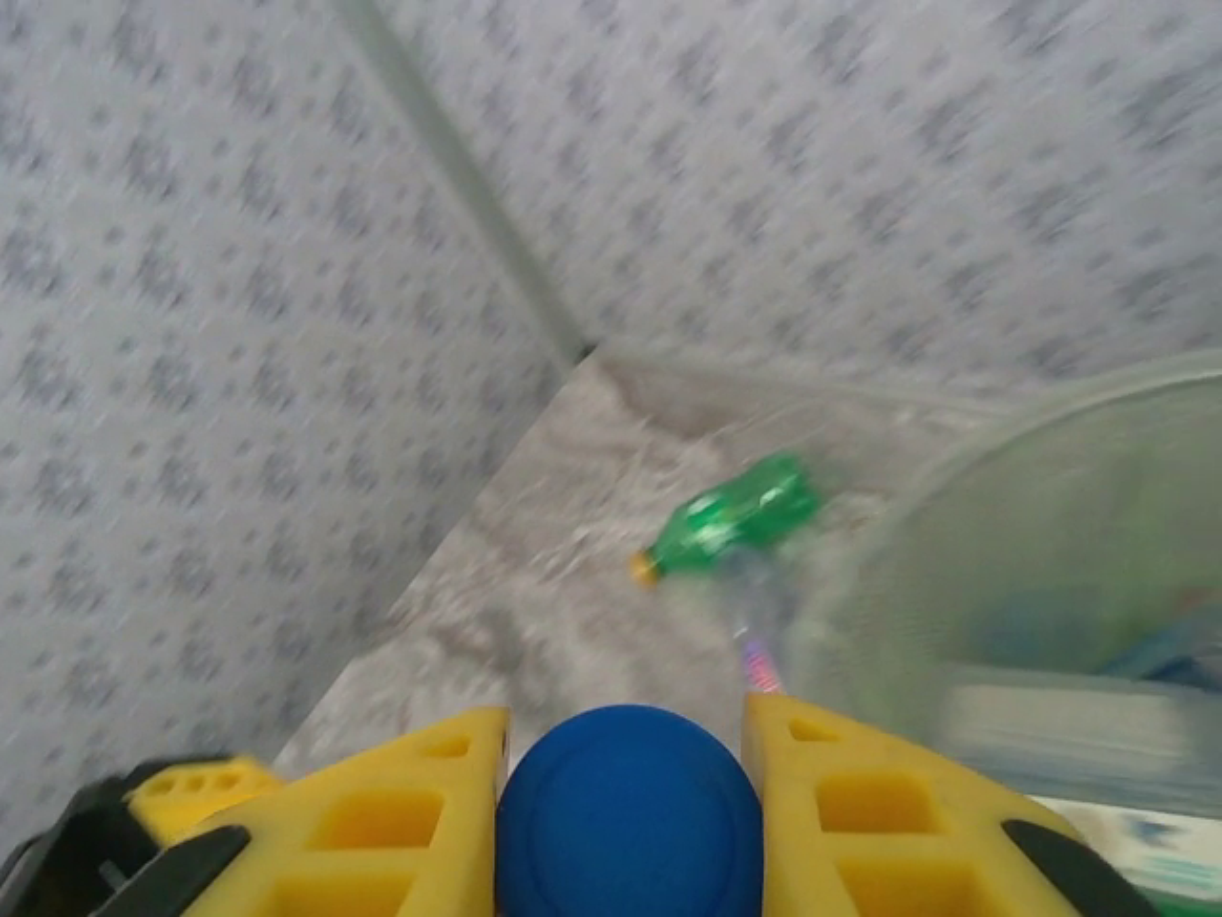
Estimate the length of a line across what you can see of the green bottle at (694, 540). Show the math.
Actual size ≈ 16.0 cm
Edge pixels: (632, 575), (808, 478)
Size in the image = √((808 − 632)² + (575 − 478)²) = 201 px
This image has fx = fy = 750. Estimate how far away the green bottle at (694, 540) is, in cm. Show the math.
Depth = focal length × actual size ÷ size in the image = 750 × 16.0 ÷ 201 = 59.7 cm
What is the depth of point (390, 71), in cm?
70.7
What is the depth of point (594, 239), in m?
0.778
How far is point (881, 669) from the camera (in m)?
0.253
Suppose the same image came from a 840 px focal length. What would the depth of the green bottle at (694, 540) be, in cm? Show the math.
Depth = focal length × actual size ÷ size in the image = 840 × 16.0 ÷ 201 = 66.9 cm
